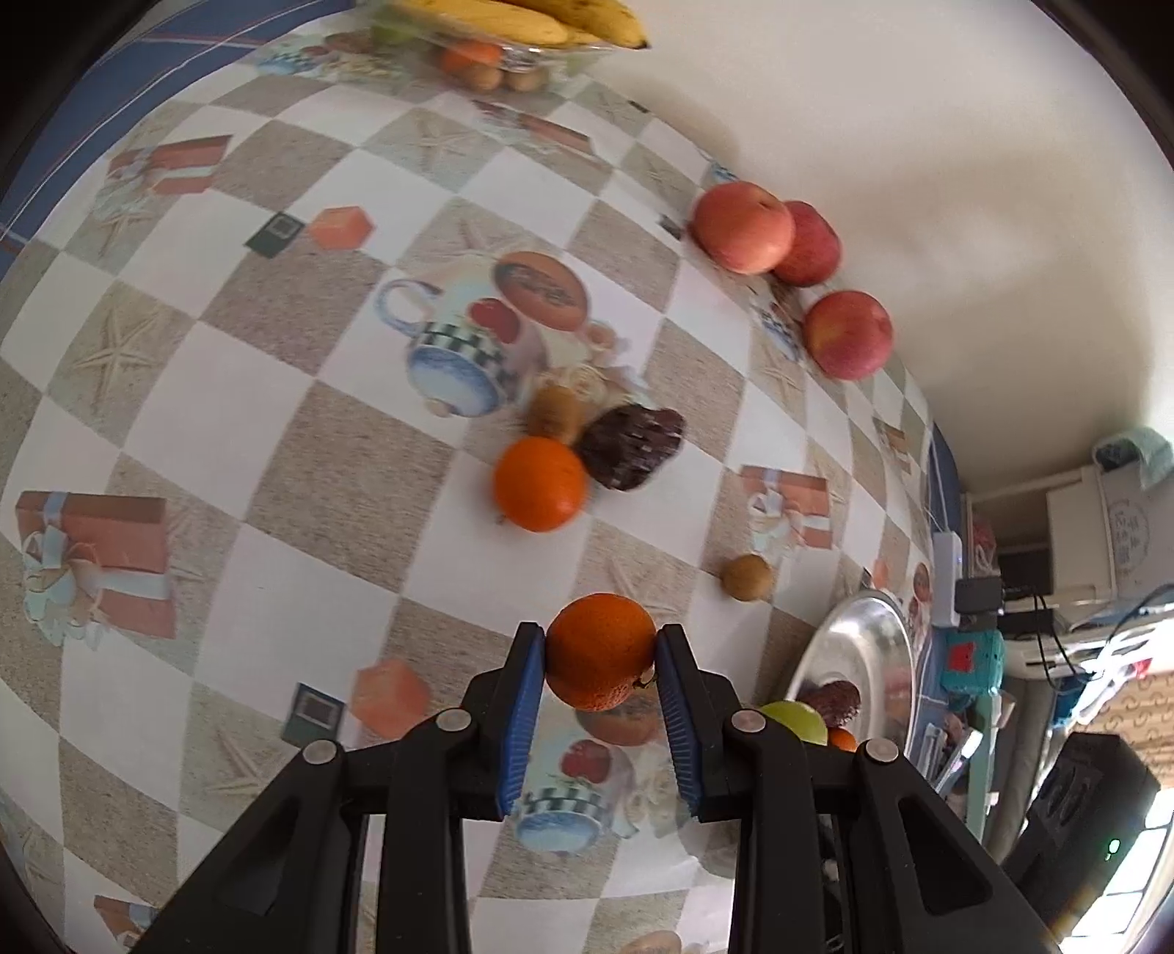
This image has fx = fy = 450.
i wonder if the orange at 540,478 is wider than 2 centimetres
yes

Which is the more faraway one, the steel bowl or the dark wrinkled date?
the steel bowl

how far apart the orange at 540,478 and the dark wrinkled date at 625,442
roughly 3.9 centimetres

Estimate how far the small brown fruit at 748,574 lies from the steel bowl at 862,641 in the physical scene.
roughly 16.7 centimetres

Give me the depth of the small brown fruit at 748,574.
roughly 21.6 centimetres

